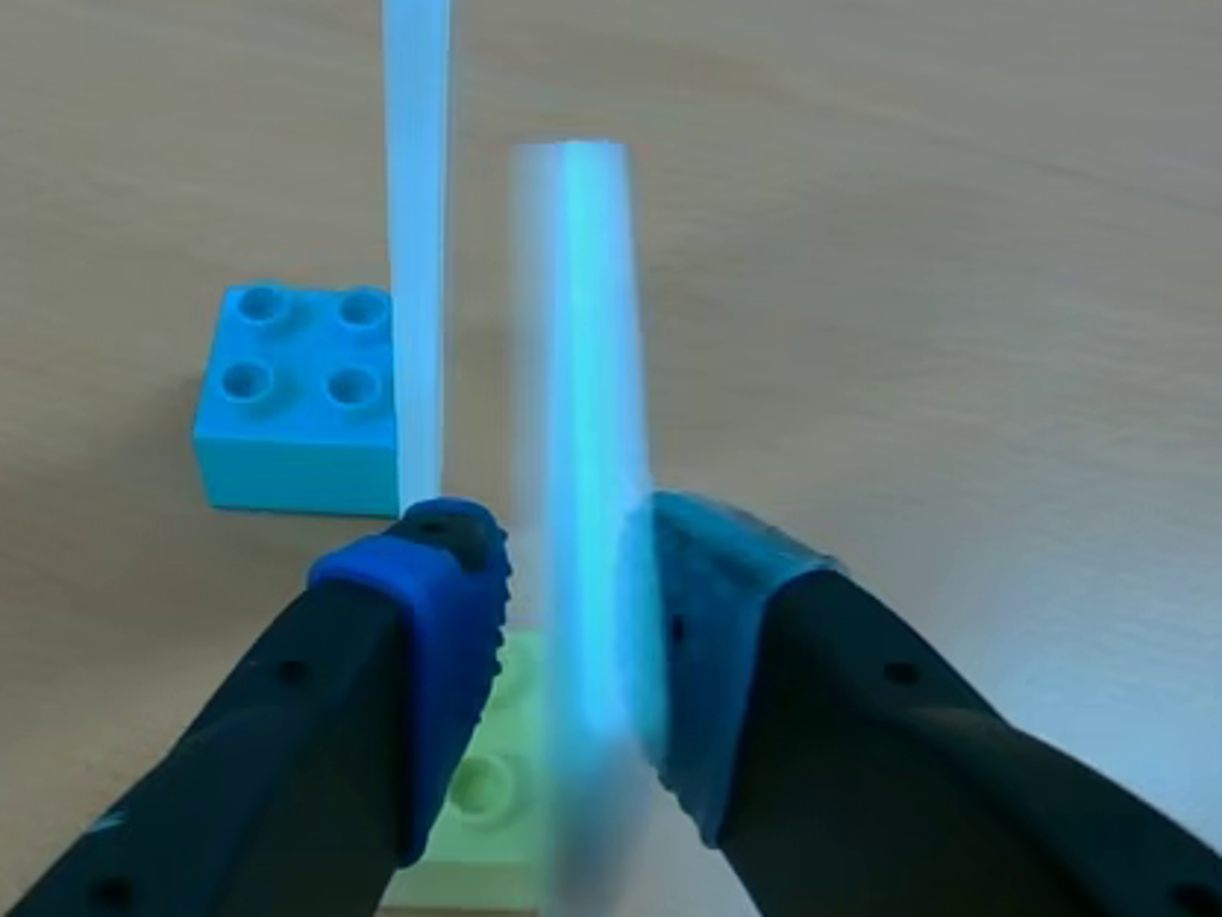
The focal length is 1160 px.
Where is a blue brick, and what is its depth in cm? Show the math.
Position in the image: (295, 427)
Endpoints: (293, 508), (303, 288)
Size in pixels = sqrt((303 - 293)**2 + (508 - 288)**2) = 220 px
Real size ~ 3.5 cm
Distance = focal length * real size / size in pixels = 1160 * 3.5 / 220 = 18.5 cm
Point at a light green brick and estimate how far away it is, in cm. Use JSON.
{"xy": [477, 862], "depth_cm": 13.8}
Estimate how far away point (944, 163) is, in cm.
23.8
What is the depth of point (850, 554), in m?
0.185
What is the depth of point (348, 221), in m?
0.221
